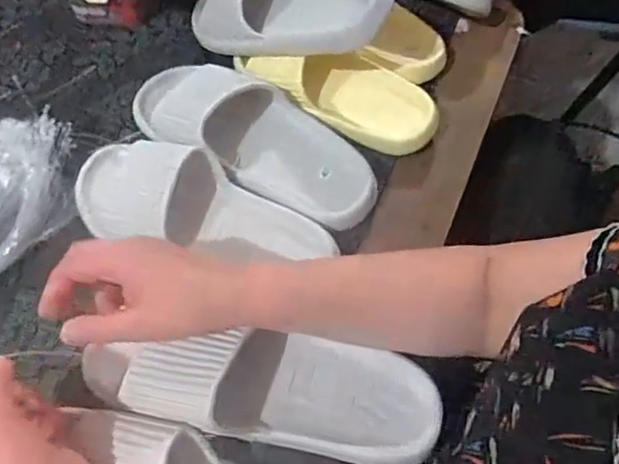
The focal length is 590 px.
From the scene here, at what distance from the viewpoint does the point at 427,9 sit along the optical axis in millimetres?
682

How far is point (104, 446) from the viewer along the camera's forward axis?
0.424m

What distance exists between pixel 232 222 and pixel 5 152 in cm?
23.7

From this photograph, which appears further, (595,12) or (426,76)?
(595,12)

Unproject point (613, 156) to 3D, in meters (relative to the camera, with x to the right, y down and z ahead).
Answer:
(0.395, -0.098, 0.773)

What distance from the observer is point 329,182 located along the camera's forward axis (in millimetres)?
555

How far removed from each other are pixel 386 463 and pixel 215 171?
0.284 metres

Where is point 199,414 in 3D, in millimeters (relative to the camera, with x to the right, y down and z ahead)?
(-78, 128, 422)

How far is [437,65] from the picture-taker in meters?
0.611

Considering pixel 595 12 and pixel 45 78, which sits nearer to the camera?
pixel 45 78

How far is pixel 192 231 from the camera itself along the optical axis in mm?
536

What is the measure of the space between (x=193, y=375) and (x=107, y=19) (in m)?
0.467

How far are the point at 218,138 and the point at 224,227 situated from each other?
8.9 centimetres

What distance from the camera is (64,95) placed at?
650mm

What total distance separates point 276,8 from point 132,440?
0.425 m

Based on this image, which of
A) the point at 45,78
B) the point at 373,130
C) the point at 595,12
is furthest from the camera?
the point at 595,12

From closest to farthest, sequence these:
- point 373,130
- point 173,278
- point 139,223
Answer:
point 173,278 → point 139,223 → point 373,130

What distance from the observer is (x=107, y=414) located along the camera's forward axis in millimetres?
444

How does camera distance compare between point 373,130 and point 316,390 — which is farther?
point 373,130

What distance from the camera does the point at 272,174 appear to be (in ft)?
1.829

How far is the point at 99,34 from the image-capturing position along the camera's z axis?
2.293ft

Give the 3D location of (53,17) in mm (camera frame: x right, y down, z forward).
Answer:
(-315, -263, 720)

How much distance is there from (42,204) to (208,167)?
16.5cm
